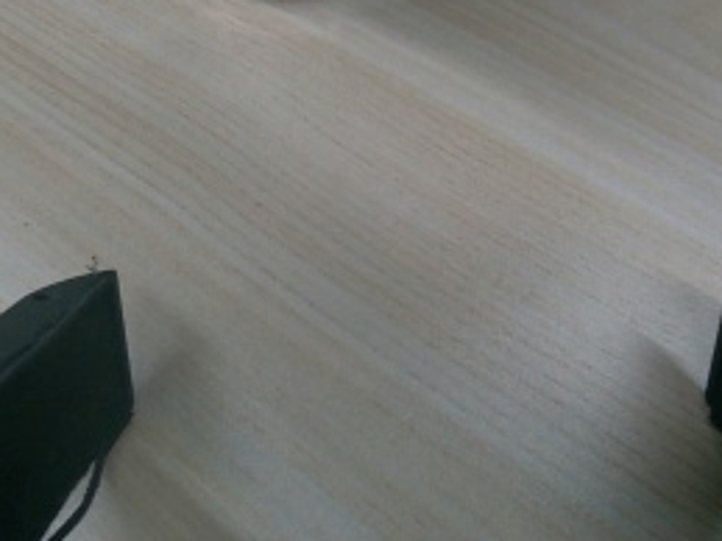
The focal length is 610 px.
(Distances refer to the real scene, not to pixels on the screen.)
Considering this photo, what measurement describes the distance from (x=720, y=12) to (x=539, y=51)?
45 mm

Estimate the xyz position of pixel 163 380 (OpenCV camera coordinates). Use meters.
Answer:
(-0.032, 0.018, 0.100)

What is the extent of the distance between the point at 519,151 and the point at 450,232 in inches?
0.93

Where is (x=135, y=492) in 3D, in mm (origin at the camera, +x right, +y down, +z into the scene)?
(-34, 34, 92)

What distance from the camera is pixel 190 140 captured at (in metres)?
0.120

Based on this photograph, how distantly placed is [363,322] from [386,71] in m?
0.057

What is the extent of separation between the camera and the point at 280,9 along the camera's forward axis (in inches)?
5.35

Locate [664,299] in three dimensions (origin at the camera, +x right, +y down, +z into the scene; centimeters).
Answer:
(5.3, 0.5, 10.6)

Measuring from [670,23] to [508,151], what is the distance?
0.054 meters

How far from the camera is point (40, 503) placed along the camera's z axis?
65 millimetres

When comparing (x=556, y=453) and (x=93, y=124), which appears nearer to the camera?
(x=556, y=453)

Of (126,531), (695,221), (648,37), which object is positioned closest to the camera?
(126,531)

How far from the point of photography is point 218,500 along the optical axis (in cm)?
9.2

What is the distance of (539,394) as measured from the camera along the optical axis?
0.099 m

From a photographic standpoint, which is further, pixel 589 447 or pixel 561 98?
pixel 561 98

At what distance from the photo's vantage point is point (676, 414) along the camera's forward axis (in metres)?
0.097

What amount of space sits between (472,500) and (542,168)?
2.47 inches

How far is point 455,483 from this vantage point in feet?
0.305

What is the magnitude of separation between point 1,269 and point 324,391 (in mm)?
62

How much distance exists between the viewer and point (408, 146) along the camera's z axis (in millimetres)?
120

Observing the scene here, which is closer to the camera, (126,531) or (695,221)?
(126,531)

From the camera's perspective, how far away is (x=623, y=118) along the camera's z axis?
4.82 inches

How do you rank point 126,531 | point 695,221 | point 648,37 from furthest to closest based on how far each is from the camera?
point 648,37 → point 695,221 → point 126,531
